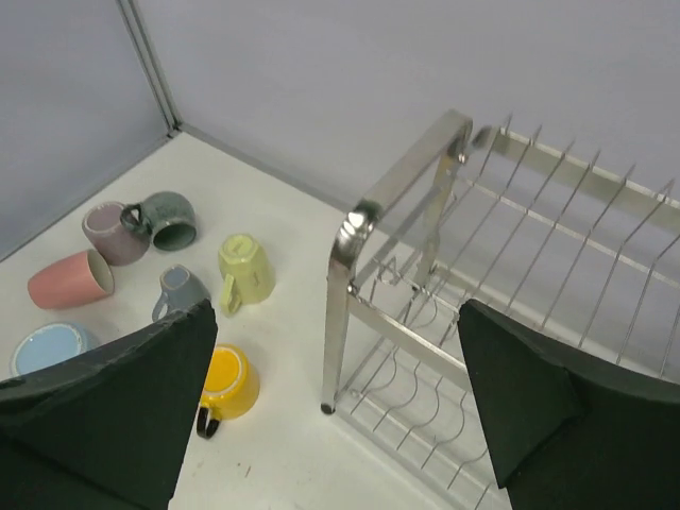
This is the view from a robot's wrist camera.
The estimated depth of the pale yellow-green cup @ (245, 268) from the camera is 64.5 centimeters.
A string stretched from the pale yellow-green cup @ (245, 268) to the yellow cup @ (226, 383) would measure 17.7 centimeters.
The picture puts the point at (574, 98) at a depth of 47.6 centimeters.
